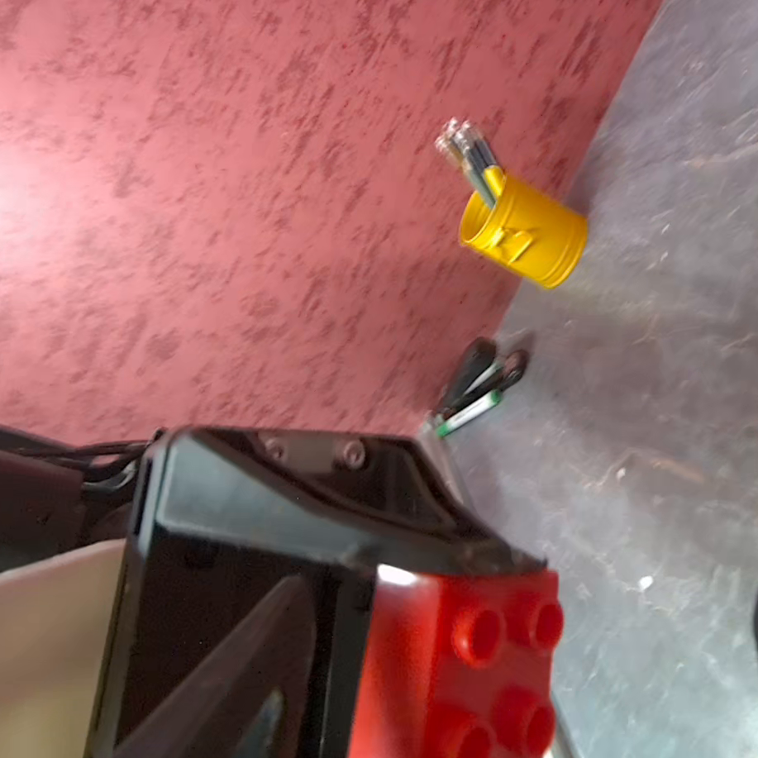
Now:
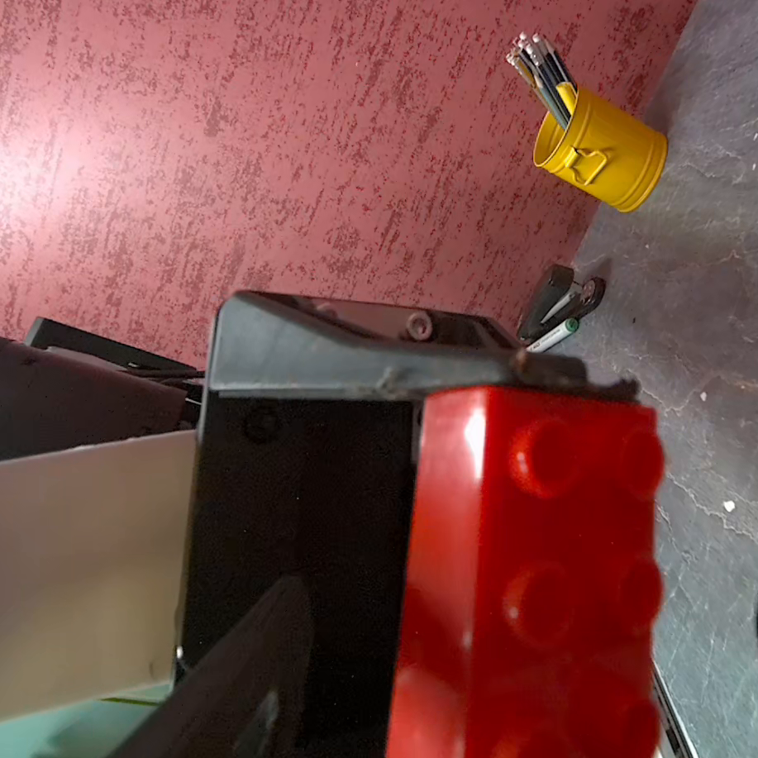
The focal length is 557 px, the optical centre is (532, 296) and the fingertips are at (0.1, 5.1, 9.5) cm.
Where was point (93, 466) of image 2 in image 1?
[25, 590]
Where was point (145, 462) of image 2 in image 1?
[73, 579]
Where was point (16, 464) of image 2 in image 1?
out of view
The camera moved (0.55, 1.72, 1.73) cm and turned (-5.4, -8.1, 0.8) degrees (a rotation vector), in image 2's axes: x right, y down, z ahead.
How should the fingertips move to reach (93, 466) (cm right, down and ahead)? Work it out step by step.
Same point in image 1: (25, 590)
Lens distortion: small
Corrected for the turn = (25, 590) rotated by (5.4, 8.1, -0.8) degrees = (173, 505)
Parallax in x = 173 − 93 = 80 px
Pixels from centre = 173 − 532 = -359 px
Depth = (focal length × move right − pixels from centre × move ahead) ÷ parallax = (557 × 0.55 − (-359) × 1.73) ÷ 80 = (306.35 − (-621.07)) ÷ 80 = 927.42 ÷ 80 = 11.6 cm
Right of the camera ≈ -9.2 cm
Down from the camera ≈ 3.3 cm
Offset = (right, down, depth) − fingertips = (-9.2, 3.3, 11.6) − (0.1, 5.1, 9.5) = (-9.3, -1.8, 2.1) cm
If I closed now, would that point be between the fingertips? no
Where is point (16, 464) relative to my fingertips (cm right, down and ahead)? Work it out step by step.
Same point in image 1: out of view, so can't triangulate
Depth ≈ 10.4 cm
Right of the camera ≈ -9.7 cm
Down from the camera ≈ 2.9 cm
Offset = (right, down, depth) − fingertips = (-9.7, 2.9, 10.4) − (0.1, 5.1, 9.5) = (-9.8, -2.2, 0.9) cm
If I closed now, would that point be between the fingertips? no
